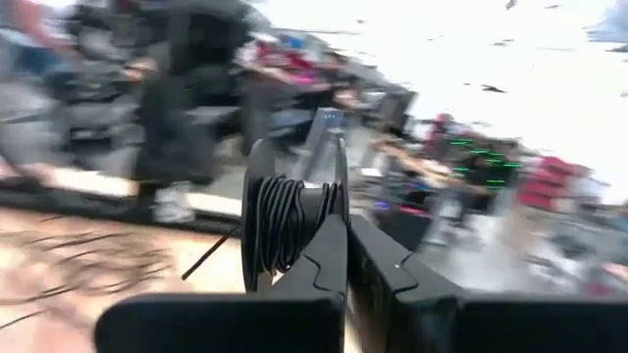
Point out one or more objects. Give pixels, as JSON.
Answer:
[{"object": "strand", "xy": [203, 259]}]

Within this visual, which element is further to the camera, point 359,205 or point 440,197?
point 359,205

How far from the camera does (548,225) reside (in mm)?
3627

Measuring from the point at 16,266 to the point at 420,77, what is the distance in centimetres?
383.1

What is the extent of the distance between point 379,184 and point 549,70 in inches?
86.26

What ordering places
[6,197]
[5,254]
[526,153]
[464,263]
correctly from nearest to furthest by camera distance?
[5,254], [6,197], [464,263], [526,153]

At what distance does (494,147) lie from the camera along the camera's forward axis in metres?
3.47

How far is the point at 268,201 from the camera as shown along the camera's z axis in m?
0.12

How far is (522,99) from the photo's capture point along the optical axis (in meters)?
3.48

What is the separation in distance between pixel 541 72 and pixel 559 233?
184.7 centimetres

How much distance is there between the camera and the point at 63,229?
51.7 cm

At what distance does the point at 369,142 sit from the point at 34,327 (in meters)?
3.68

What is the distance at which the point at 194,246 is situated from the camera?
2.001 ft

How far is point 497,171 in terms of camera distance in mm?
3503

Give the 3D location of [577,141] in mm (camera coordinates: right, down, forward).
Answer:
(2937, -358, 3462)

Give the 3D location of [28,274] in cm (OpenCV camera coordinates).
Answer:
(-38.2, 13.5, 42.0)

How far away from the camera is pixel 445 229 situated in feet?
12.02

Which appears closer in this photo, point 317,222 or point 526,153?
point 317,222
